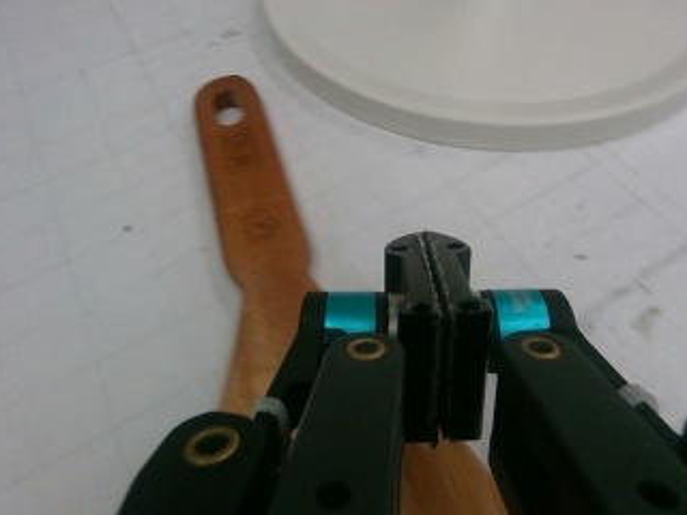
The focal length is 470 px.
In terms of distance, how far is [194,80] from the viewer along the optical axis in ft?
0.629

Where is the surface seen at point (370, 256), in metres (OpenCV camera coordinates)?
(0.008, 0.000, 0.137)

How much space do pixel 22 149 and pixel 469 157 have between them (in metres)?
0.162

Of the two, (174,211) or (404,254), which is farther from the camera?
(174,211)

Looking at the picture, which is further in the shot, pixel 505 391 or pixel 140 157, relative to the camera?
pixel 140 157

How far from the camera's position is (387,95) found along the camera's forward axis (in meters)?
0.159

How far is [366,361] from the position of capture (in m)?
0.065

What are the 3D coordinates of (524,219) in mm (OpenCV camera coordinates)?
(56, -12, 139)

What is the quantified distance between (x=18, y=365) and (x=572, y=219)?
0.530ft

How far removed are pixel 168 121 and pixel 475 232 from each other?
121mm

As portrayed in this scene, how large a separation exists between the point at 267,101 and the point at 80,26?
4.39 inches

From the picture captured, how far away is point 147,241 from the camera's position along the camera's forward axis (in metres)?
0.148

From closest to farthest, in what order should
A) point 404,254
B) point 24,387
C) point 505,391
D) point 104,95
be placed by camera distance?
point 505,391
point 404,254
point 24,387
point 104,95

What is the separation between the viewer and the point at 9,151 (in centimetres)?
17.9

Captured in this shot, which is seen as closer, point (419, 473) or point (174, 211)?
point (419, 473)

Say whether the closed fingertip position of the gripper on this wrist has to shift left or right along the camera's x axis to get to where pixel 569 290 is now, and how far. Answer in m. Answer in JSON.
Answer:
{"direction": "right", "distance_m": 0.046}

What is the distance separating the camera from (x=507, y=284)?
0.419ft

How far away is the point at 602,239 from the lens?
0.133m

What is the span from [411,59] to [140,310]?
4.79 inches

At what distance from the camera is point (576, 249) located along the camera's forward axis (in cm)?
13.2

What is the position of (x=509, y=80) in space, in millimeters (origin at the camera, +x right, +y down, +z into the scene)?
(57, -61, 156)

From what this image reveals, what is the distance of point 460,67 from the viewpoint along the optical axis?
16.0 cm

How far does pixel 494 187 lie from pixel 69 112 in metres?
0.163

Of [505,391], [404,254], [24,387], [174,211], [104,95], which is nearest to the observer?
[505,391]

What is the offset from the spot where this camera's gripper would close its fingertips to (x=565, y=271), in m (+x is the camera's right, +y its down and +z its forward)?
(0.046, -0.002, 0.016)

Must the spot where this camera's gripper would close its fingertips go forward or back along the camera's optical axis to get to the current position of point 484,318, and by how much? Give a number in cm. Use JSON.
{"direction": "back", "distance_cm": 4.0}

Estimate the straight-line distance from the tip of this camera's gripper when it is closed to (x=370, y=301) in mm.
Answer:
31
